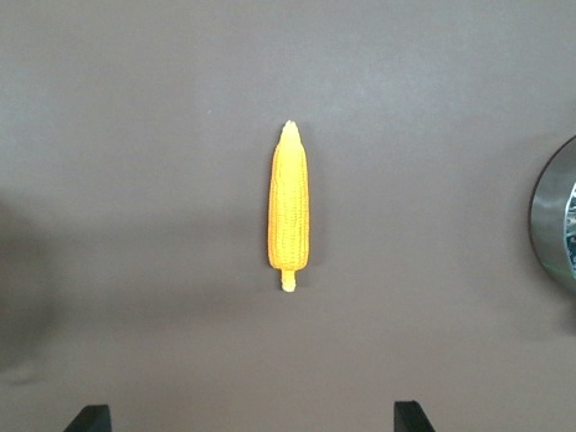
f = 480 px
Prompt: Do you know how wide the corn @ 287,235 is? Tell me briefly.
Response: The corn @ 287,235 measures 4.6 centimeters across.

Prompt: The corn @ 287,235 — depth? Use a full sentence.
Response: The photo places the corn @ 287,235 at a depth of 57.8 centimeters.

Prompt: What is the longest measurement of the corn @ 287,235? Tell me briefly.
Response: End to end, the corn @ 287,235 spans about 20.9 centimeters.

